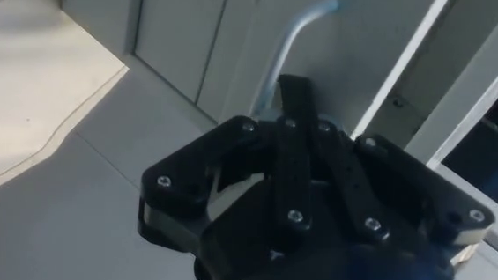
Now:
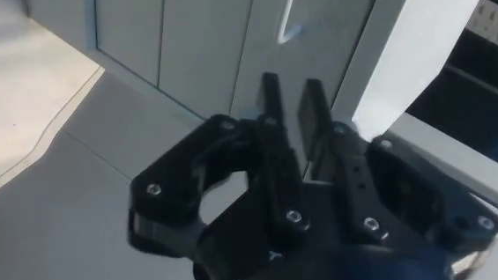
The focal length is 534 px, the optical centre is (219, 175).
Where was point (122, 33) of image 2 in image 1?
[165, 43]
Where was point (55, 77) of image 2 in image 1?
[77, 74]
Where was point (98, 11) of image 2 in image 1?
[141, 16]
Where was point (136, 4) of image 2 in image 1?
[187, 15]
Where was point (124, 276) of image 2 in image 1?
[110, 277]
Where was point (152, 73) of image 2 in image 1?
[191, 89]
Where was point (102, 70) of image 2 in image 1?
[125, 71]
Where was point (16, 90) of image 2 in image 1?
[36, 84]
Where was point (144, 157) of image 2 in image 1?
[143, 157]
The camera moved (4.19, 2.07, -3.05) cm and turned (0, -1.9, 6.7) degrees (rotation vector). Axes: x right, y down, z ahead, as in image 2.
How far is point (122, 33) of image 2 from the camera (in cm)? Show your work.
Same point in image 1: (165, 43)
Lens distortion: small
Without the rotation = (165, 43) rotated by (0, 1.9, -6.7) degrees = (168, 50)
Shift in x = 168 - 122 = 46 px
Pixels from centre = 168 - 219 = -51 px
Depth = (focal length × move right - pixels from centre × move ahead) / shift = (534 × 4.19 - (-51) × (-3.05)) / 46 = (2237.46 - 155.55) / 46 = 2081.91 / 46 = 45.3 cm
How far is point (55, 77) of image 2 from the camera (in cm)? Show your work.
Same point in image 1: (77, 74)
Lens distortion: small
Without the rotation = (77, 74) rotated by (0, 1.9, -6.7) degrees = (85, 91)
Shift in x = 85 - 55 = 30 px
Pixels from centre = 85 - 219 = -134 px
Depth = (focal length × move right - pixels from centre × move ahead) / shift = (534 × 4.19 - (-134) × (-3.05)) / 30 = (2237.46 - 408.7) / 30 = 1828.76 / 30 = 61.0 cm
